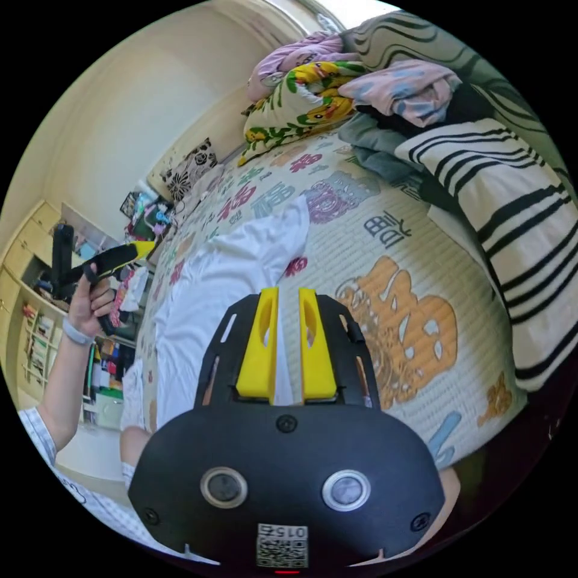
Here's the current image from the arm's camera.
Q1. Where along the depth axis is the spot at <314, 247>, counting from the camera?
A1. Depth: 0.293 m.

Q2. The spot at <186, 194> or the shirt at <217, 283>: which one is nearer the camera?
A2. The shirt at <217, 283> is closer.

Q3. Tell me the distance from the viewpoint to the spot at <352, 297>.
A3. 0.222 m, roughly.

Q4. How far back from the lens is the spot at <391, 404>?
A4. 0.144 m.

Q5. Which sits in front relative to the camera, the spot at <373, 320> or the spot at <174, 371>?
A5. The spot at <373, 320>, by the look of it.

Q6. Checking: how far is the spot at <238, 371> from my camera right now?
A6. Somewhere near 0.066 m.

